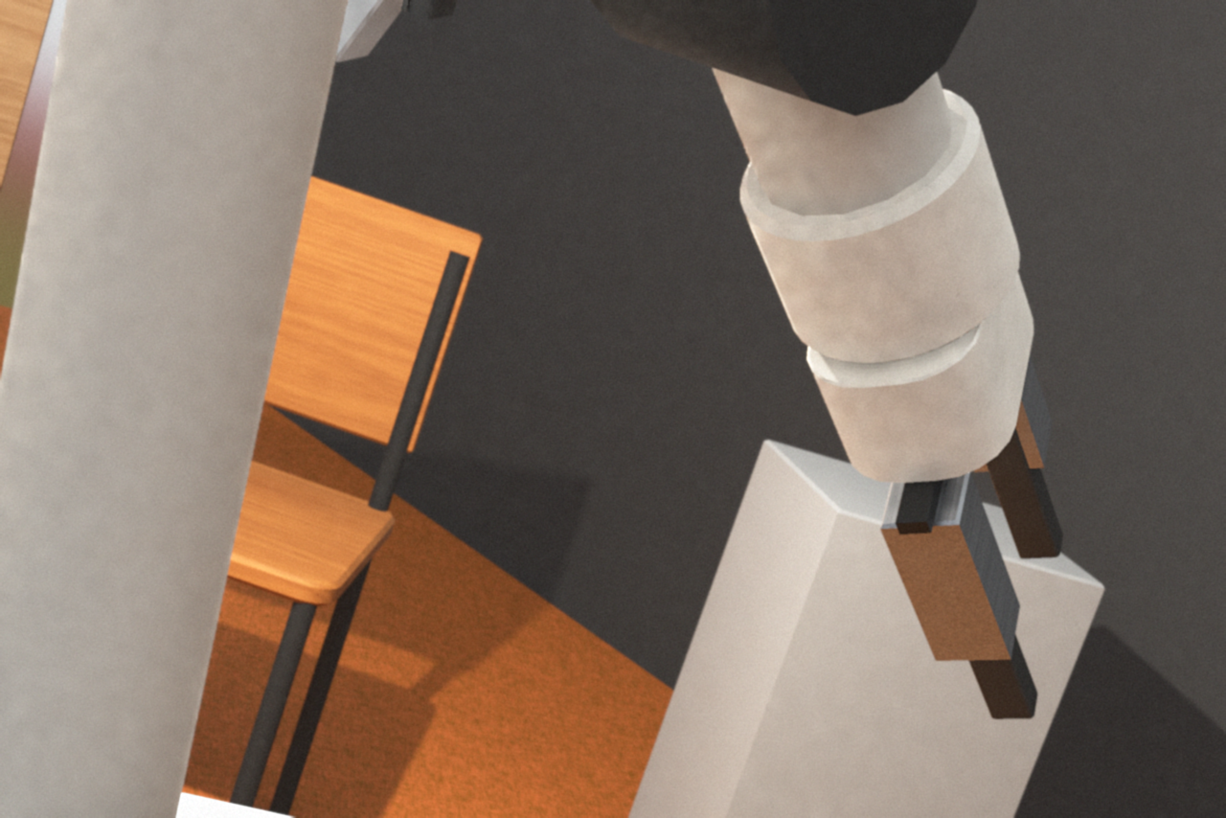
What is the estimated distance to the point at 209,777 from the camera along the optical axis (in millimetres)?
2722

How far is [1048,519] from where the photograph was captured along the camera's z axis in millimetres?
684

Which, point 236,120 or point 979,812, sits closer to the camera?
point 236,120

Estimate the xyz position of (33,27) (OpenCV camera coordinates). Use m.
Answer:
(-1.078, -0.710, 3.610)

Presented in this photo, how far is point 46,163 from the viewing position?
0.408 meters

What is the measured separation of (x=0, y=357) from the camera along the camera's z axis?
451.3 cm

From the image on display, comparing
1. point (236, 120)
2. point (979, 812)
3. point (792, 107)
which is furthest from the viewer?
point (979, 812)

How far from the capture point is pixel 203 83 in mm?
391

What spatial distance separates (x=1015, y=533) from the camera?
2.268 ft

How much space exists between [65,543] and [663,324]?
3.530 meters

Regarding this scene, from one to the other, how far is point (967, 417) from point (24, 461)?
273mm

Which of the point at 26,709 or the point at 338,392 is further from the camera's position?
the point at 338,392

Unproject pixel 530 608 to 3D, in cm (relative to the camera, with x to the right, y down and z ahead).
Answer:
(-17.0, 41.1, 399.6)

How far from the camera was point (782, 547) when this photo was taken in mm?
2425

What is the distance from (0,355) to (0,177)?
3.143ft

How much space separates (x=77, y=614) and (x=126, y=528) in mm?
22

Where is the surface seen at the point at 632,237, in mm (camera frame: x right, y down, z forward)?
(41, -357, 4029)

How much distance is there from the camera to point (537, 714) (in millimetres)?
3409

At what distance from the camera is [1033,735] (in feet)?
7.924

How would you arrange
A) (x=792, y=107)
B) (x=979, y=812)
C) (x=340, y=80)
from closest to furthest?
(x=792, y=107) < (x=979, y=812) < (x=340, y=80)

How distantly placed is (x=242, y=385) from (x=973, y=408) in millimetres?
232

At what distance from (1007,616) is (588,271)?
3528mm

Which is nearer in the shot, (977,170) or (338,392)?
(977,170)
